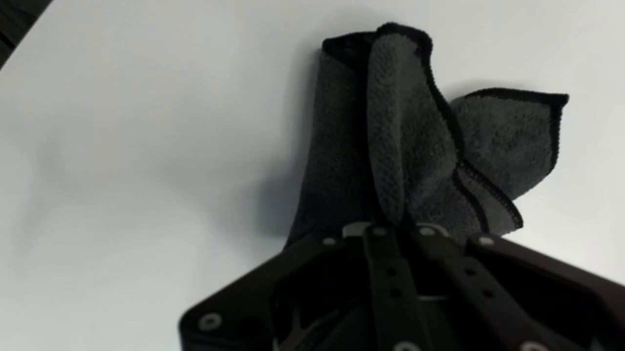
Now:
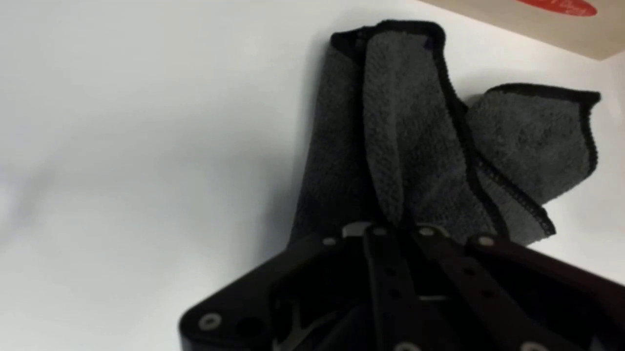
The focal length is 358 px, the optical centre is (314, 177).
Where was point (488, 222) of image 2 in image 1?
moved
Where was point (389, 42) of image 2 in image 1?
moved
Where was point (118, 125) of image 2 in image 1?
[292, 28]
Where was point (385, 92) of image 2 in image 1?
moved
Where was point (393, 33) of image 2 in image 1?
moved
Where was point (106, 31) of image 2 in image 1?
out of view
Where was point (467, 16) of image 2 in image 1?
out of view
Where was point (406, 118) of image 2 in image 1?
moved
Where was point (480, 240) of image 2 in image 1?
on the gripper
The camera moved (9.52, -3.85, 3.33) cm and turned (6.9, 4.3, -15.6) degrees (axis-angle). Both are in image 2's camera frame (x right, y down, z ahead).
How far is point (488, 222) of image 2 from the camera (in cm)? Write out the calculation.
Same point in image 1: it moved, so can't triangulate
Depth ≈ 16.4 cm
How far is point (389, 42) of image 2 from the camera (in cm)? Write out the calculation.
Same point in image 1: it moved, so can't triangulate
Depth ≈ 17.7 cm
